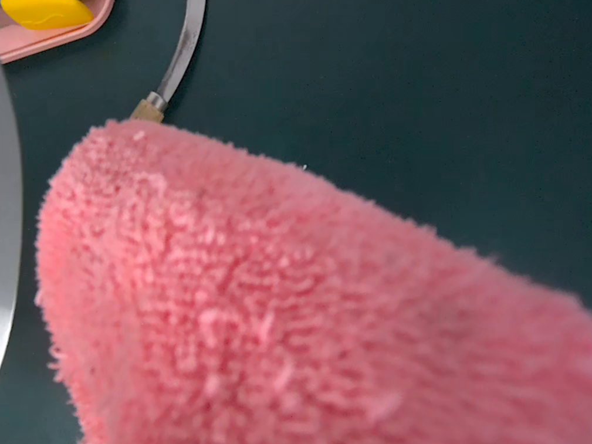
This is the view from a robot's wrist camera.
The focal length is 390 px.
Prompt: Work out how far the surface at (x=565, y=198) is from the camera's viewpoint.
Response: Approximately 30.8 centimeters.

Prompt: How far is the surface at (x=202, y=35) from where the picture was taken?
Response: Approximately 32.6 centimeters.

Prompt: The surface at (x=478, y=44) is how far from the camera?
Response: Approximately 32.1 centimeters.

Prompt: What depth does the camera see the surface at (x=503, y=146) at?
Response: Approximately 31.3 centimeters.

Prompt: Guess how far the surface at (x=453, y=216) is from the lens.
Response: Approximately 30.8 centimeters.

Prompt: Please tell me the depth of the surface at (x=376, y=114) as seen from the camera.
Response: Approximately 31.7 centimeters.

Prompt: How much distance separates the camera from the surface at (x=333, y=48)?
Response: Approximately 32.2 centimeters.

